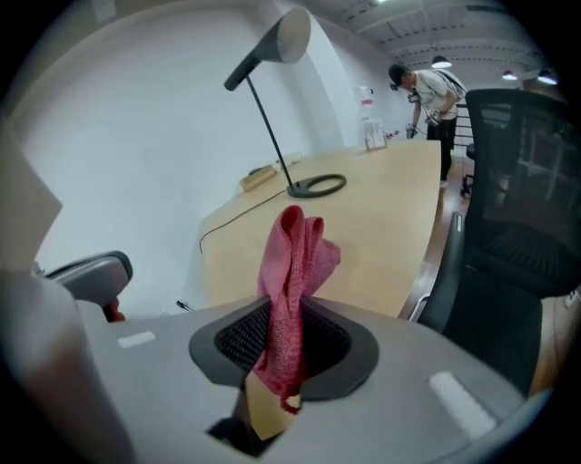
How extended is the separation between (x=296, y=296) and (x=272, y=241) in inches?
1.88

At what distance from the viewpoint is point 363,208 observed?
0.248 meters

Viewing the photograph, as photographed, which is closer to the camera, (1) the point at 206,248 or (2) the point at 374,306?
(2) the point at 374,306

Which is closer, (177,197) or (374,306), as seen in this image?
(374,306)

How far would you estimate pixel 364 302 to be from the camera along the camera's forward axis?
0.125m

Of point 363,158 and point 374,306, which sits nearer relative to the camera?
point 374,306

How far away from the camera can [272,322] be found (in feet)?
0.291

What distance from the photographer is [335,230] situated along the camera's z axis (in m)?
0.235

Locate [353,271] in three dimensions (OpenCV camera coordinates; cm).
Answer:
(8.3, 5.4, 16.1)

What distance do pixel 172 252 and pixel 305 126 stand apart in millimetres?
1502

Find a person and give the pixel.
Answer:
[435,91]

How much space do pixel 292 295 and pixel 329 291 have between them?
3.12 inches

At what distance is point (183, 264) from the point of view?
0.815 meters

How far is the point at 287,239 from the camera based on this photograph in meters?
0.110

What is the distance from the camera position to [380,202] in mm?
240

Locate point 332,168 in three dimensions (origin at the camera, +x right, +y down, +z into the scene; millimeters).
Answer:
(188, -258, 540)

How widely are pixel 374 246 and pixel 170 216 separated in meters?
1.031

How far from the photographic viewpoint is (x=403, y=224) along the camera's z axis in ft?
0.582
